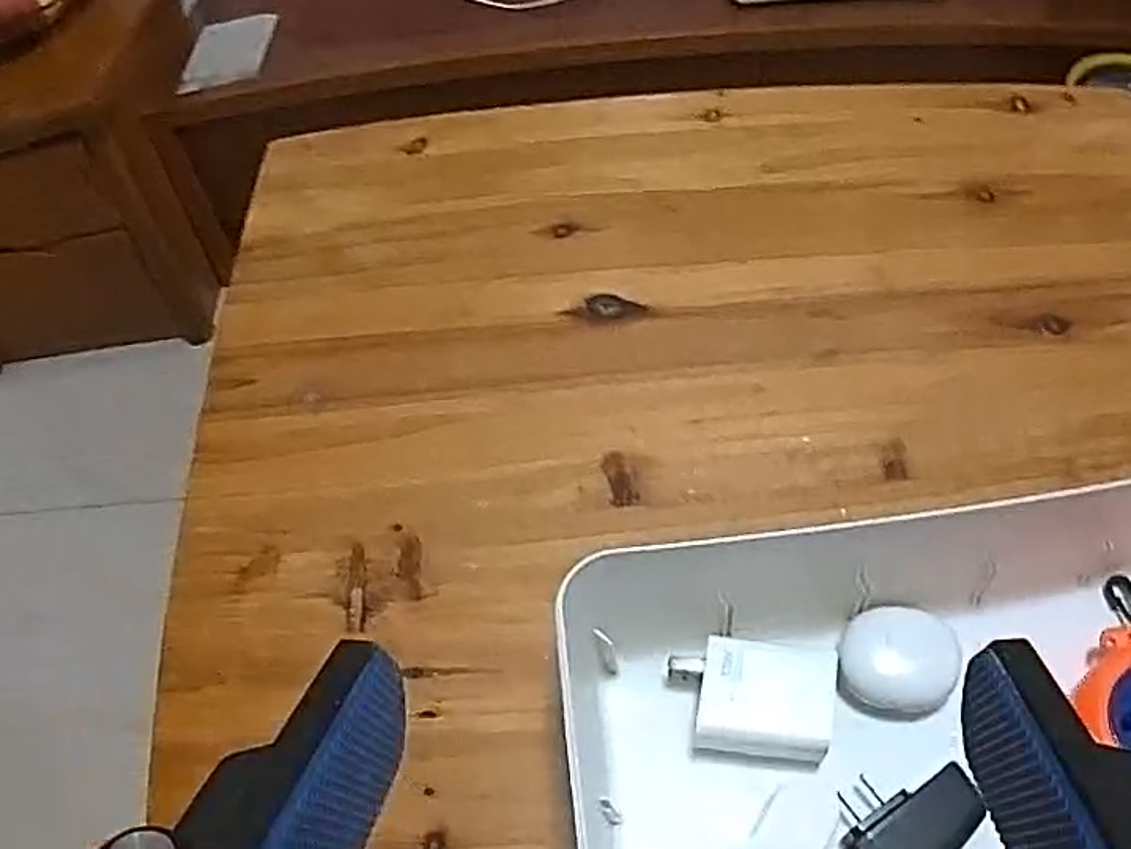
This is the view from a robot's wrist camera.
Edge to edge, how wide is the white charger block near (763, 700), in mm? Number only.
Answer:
55
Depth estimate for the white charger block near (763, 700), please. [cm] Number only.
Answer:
38
